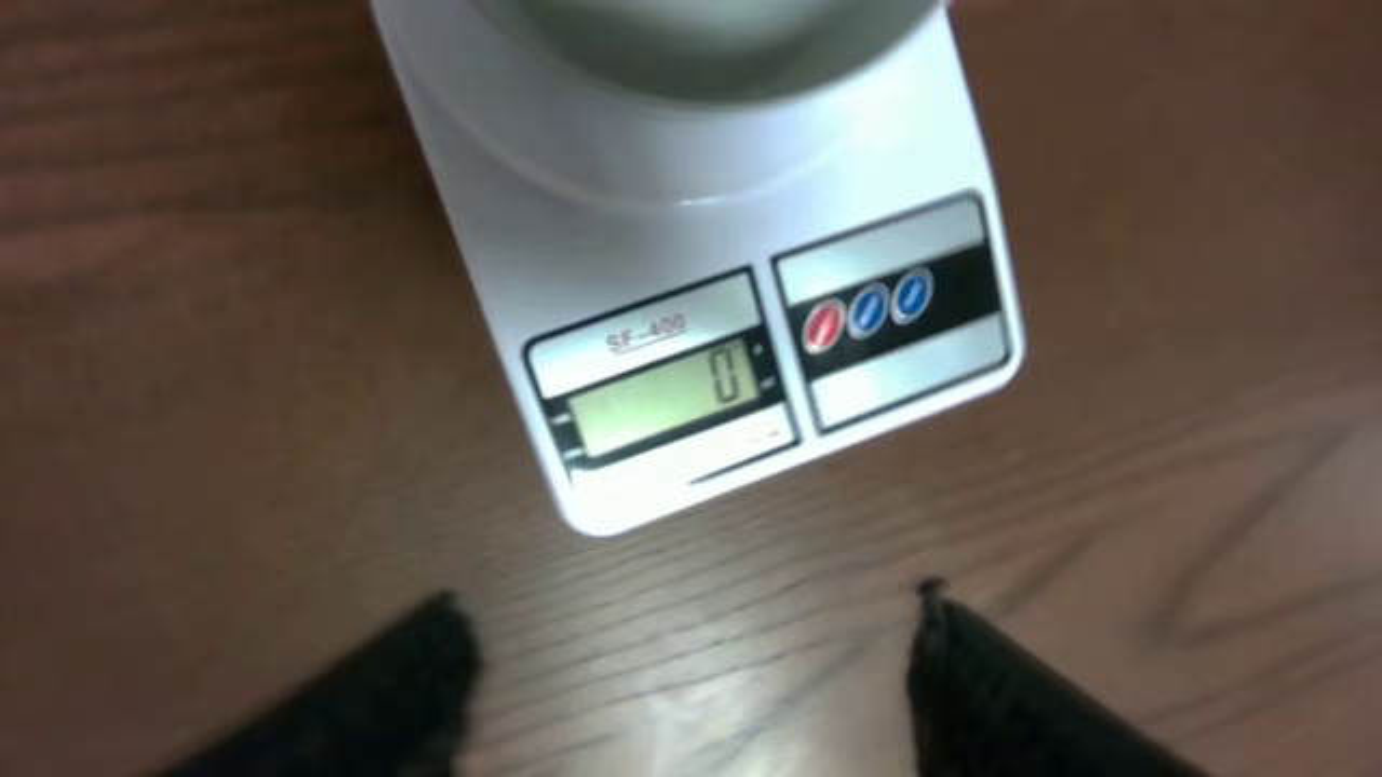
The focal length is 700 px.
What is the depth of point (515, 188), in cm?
18.2
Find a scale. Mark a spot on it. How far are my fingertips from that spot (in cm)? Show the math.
Where the fingertips would meet: at (689, 638), depth ≈ 9.5 cm
Scale: at (730, 236), depth ≈ 19.4 cm
Ahead = object depth - fingertip depth = 19.4 - 9.5 = 9.9 cm
Right of the fingertips ≈ 1.0 cm
Down from the fingertips ≈ -7.6 cm
Straight-line distance = √(ahead² + right² + down²) = √(9.9² + 1.0² + (-7.6)²) = 12.5 cm
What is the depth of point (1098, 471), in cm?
24.4
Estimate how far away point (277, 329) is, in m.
0.197
